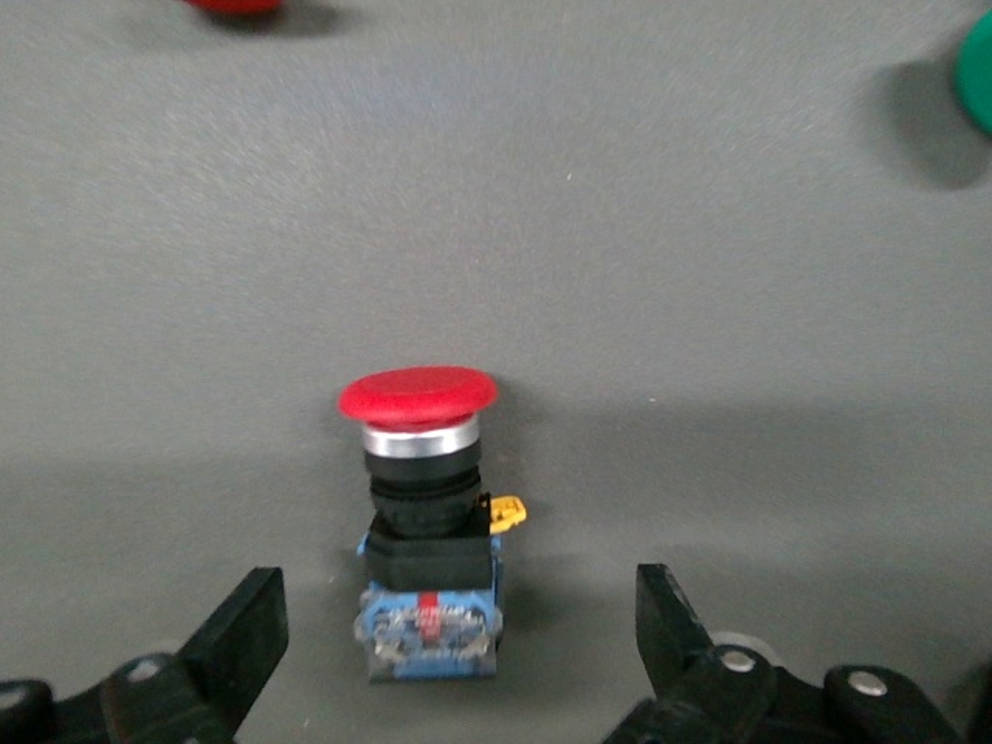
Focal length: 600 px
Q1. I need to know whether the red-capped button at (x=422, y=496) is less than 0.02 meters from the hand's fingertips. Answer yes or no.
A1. No.

